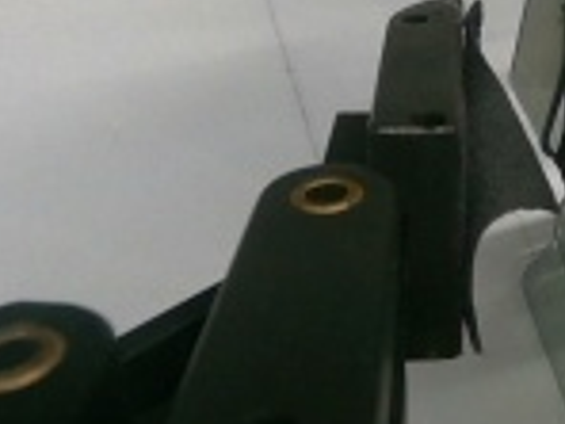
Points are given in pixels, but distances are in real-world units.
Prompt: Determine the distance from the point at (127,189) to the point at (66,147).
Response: 1.2 centimetres.

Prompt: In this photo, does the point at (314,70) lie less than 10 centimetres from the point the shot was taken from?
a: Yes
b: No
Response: b

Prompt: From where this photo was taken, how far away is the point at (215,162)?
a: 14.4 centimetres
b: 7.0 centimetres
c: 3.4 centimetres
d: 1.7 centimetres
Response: a

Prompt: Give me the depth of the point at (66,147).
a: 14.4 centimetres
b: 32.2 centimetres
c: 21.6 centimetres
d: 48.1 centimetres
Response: a

